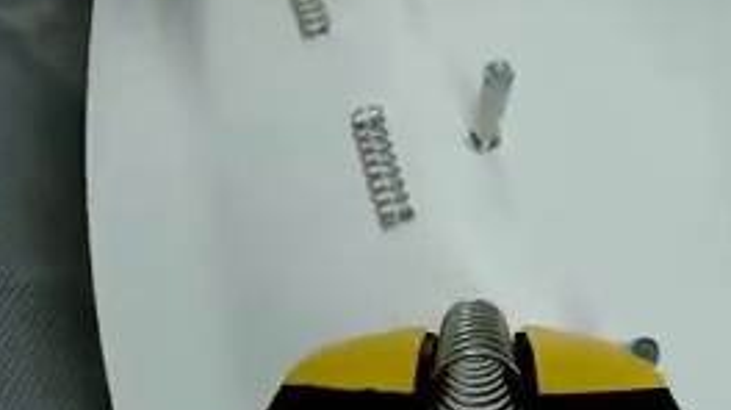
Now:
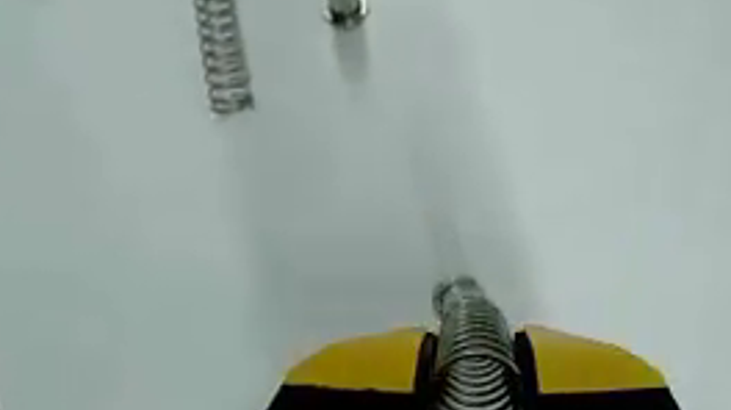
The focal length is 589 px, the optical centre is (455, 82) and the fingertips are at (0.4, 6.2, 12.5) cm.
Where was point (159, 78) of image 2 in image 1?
[321, 195]
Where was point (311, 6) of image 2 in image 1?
[452, 132]
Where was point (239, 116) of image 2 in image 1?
[401, 227]
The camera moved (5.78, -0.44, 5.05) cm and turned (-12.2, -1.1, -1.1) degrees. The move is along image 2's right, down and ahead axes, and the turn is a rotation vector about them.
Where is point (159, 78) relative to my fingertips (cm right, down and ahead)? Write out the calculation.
Match in image 1: (321, 195)
Lens distortion: too large to triangulate
Depth by eye ≈ 20.3 cm
Right of the camera ≈ -11.2 cm
Down from the camera ≈ -0.1 cm
From the fingertips = (right, down, depth) − fingertips = (-11.2, -0.1, 20.3) − (0.4, 6.2, 12.5) = (-11.6, -6.3, 7.8) cm
Between the fingers? no
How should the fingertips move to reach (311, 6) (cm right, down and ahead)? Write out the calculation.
Match in image 1: (452, 132)
Lens distortion: small
Without the rotation = (452, 132) rotated by (12.2, 1.1, 1.1) degrees = (464, 6)
Shift in x = 464 − 311 = 153 px
Pixels from centre = 464 − 455 = 9 px
Depth = (focal length × move right − pixels from centre × move ahead) / shift = (589 × 5.78 − 9 × 5.05) / 153 = (3404.42 − 45.45) / 153 = 3358.97 / 153 = 22.0 cm
Right of the camera ≈ -5.5 cm
Down from the camera ≈ -2.9 cm
From the fingertips = (right, down, depth) − fingertips = (-5.5, -2.9, 22.0) − (0.4, 6.2, 12.5) = (-5.9, -9.1, 9.5) cm
Between the fingers? no
